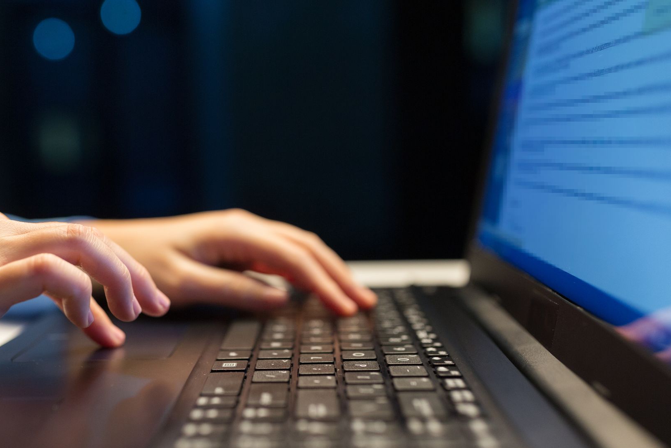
1. Okay, and how long is the keyboard key @ column 421, row 405?
1.6 cm.
2. From where this photo was taken, how far away is the touchpad?
Close to 30.2 cm.
3. Tell me the distance from the viewpoint to the keyboard key @ column 421, row 405.
About 22.4 cm.
4. Could you tell me how far apart the keyboard key @ column 421, row 405 and the touchpad @ column 91, row 351 really are?
About 14.7 cm apart.
